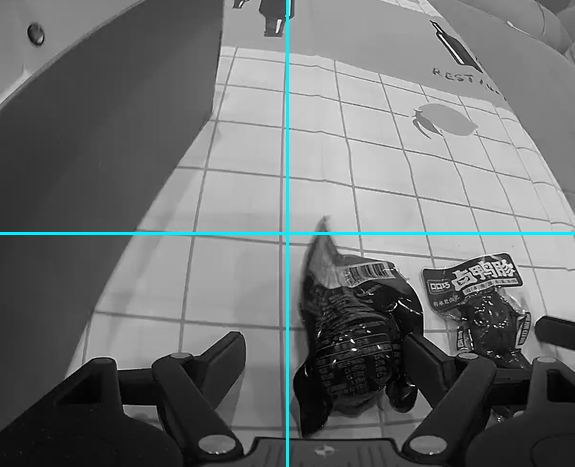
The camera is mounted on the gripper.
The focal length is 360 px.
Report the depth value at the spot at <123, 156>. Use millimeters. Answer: The image puts the spot at <123, 156> at a depth of 145 millimetres.
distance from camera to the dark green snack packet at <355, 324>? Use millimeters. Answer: The depth of the dark green snack packet at <355, 324> is 132 millimetres.
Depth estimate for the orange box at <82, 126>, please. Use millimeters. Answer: From the viewpoint of this photo, the orange box at <82, 126> is 107 millimetres away.
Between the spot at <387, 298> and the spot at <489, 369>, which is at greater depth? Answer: Measured from the camera, the farther of the spot at <387, 298> and the spot at <489, 369> is the spot at <387, 298>.
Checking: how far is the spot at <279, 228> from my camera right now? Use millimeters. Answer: The camera sees the spot at <279, 228> at a depth of 203 millimetres.
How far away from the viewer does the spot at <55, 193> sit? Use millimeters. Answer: Relative to the camera, the spot at <55, 193> sits at a depth of 104 millimetres.
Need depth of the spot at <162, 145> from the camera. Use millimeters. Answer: The camera's distance to the spot at <162, 145> comes out to 182 millimetres.
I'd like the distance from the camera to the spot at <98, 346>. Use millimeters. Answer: Measured from the camera, the spot at <98, 346> is 148 millimetres away.
